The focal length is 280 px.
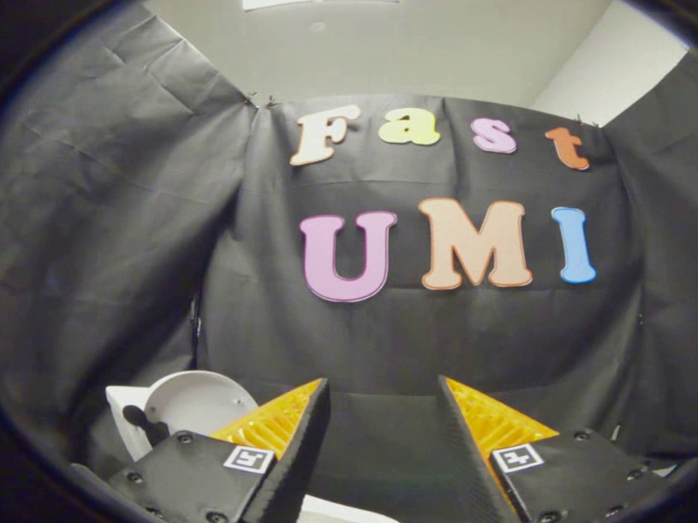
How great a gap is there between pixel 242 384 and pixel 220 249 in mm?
499

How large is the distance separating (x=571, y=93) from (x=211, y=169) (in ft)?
6.96

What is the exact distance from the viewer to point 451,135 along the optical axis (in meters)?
0.86

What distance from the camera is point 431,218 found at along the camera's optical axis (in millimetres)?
770

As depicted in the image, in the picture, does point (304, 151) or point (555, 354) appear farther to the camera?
point (304, 151)

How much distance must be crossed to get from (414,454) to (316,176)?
3.373ft

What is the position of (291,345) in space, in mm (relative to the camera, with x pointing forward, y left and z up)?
(762, 171, -272)

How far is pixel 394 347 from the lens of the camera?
2.331ft

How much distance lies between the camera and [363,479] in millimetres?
565

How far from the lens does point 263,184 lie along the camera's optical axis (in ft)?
3.12

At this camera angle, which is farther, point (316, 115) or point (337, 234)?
point (316, 115)

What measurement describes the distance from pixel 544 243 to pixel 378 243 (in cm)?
50.8

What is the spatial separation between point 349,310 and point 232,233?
0.51m

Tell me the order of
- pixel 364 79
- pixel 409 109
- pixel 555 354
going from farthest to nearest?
pixel 364 79 → pixel 409 109 → pixel 555 354

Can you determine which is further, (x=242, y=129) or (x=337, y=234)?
(x=242, y=129)

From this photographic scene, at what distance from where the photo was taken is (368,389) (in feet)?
2.23

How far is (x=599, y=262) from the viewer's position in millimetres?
638

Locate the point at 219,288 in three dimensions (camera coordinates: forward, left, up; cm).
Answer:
(82.9, 41.7, -9.1)

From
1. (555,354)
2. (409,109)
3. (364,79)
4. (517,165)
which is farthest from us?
(364,79)

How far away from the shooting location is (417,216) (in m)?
0.79

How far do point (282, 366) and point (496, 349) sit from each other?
0.61 meters

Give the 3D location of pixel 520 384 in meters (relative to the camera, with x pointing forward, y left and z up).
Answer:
(0.612, -0.473, -0.403)

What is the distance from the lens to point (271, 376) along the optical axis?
0.73 meters
